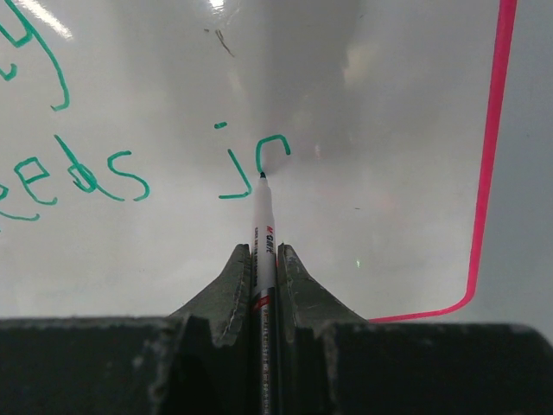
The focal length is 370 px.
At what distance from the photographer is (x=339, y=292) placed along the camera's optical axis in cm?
26.1

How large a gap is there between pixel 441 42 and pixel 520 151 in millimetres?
86

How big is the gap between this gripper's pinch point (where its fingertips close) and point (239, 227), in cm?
7.4

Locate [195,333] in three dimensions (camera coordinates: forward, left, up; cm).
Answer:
(3.5, 0.8, -1.2)

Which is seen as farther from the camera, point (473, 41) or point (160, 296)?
point (160, 296)

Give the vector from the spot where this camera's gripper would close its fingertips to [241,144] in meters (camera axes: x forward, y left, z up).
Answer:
(0.033, 0.013, 0.048)

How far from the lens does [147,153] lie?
0.612 feet

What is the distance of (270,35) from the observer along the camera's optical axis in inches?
5.79

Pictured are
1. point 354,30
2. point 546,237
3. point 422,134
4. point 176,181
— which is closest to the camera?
point 354,30

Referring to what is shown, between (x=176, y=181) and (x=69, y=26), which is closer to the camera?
(x=69, y=26)

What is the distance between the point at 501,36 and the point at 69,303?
0.312 metres

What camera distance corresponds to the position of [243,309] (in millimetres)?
83

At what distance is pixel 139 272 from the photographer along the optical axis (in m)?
0.252

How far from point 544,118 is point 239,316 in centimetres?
18.1

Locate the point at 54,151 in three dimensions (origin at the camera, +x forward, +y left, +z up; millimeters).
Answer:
(187, 114, 29)

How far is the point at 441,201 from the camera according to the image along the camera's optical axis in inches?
7.97

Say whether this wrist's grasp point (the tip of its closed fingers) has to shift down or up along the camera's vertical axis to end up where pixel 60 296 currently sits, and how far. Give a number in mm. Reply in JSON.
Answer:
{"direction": "down", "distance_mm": 48}

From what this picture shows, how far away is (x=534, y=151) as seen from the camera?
0.195 metres

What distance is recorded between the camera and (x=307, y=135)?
17.7cm

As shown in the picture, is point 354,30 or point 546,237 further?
point 546,237

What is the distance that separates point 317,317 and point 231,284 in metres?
0.029

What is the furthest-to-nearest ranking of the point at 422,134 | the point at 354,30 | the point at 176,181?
the point at 176,181, the point at 422,134, the point at 354,30

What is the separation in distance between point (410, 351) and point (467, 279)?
0.809 ft

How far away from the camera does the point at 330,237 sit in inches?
8.83

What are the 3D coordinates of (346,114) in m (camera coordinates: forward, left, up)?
(0.169, -0.032, 0.042)

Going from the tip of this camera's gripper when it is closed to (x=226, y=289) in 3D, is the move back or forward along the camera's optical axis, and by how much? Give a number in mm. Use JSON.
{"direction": "back", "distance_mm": 54}

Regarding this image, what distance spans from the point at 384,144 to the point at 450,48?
4.9cm
